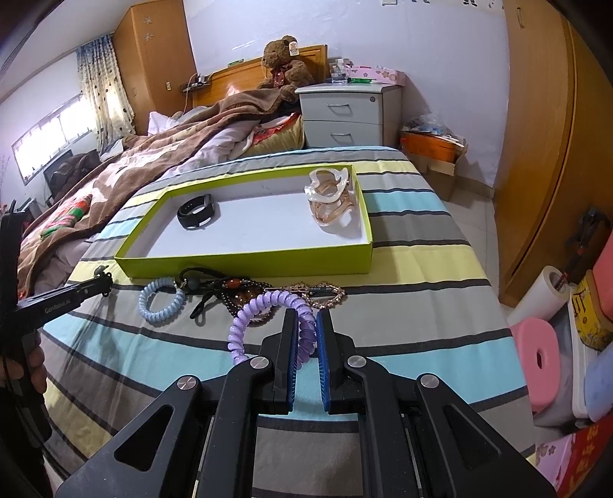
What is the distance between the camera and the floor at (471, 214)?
around 997 millimetres
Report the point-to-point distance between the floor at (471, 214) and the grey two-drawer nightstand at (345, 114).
around 809 millimetres
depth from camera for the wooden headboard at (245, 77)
around 1367 millimetres
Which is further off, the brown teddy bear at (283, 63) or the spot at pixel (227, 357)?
the brown teddy bear at (283, 63)
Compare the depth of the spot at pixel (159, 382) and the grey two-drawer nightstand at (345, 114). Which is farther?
the grey two-drawer nightstand at (345, 114)
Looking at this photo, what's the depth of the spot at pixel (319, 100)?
around 876 millimetres
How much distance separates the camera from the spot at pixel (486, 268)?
around 756 millimetres
